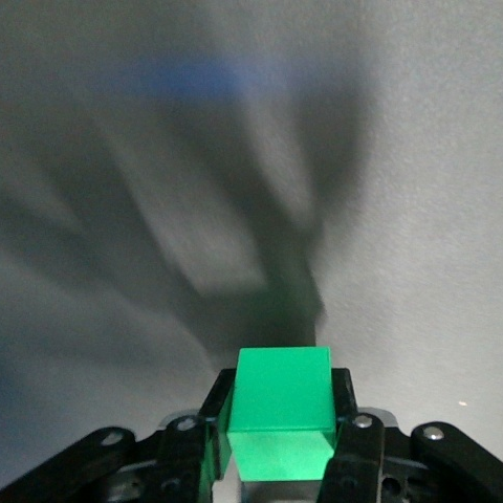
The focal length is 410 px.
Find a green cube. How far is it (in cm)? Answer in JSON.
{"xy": [281, 434], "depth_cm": 13.1}
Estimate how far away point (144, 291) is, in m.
0.153
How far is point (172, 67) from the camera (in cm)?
10.5
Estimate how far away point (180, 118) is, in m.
0.114
